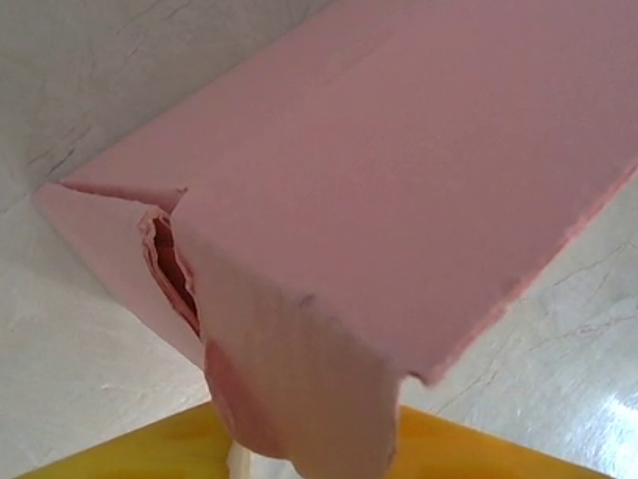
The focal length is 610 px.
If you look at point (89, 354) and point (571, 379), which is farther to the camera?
point (571, 379)

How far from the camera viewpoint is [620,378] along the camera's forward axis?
0.31 meters

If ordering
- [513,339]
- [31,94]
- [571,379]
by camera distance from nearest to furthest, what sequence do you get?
[31,94] < [513,339] < [571,379]

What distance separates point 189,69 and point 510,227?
13.4cm

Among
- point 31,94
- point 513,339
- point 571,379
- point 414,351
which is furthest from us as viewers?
point 571,379

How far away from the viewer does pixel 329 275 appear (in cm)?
6.5

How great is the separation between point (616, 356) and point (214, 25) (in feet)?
0.81

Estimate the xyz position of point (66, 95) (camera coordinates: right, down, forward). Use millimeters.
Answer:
(-67, -38, 158)

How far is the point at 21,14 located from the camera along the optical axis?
15.0 centimetres

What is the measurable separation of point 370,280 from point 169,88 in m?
0.13

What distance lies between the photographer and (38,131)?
0.510ft

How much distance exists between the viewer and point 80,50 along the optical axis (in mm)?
158

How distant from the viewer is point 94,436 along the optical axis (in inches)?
6.85

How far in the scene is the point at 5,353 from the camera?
158 millimetres

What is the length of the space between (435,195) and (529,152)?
1.2 centimetres

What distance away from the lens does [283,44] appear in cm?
17.7

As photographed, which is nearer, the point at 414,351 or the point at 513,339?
the point at 414,351

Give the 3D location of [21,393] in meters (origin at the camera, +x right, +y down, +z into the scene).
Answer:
(-0.079, 0.041, 0.162)

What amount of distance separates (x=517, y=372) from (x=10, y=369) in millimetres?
198

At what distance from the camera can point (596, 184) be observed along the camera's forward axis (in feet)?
0.21

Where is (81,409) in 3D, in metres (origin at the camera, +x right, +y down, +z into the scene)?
(-0.066, 0.047, 0.171)

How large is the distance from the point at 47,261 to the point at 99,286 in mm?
16

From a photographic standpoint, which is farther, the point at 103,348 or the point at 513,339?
the point at 513,339
